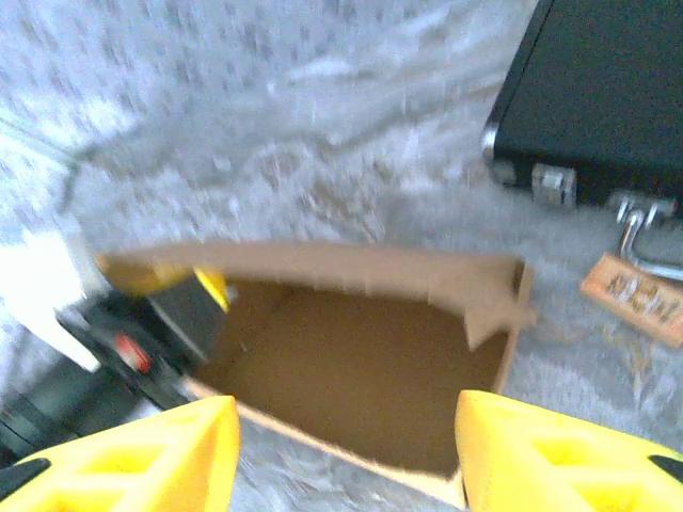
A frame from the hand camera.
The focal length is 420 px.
**Question:** To lose sight of the metal handle as quickly as possible by panning, which way should the camera go, right or left?
**Answer:** left

**Question:** Is the statement 'the wooden tag near (648, 303) is to the left of the gripper, as the camera sees it' true or false?
**Answer:** false

**Question:** If you had to point to where the metal handle isn't, would you point left or right of centre?
**Answer:** left

**Question:** To make more packing room between the gripper and the wooden tag near (648, 303), which direction should the wooden tag near (648, 303) be pushed, as seen from the camera, right or left?
**Answer:** right

**Question:** In a right-to-left scan of the image, is the black case near (589, 104) met after or before the midpoint?
**Answer:** before

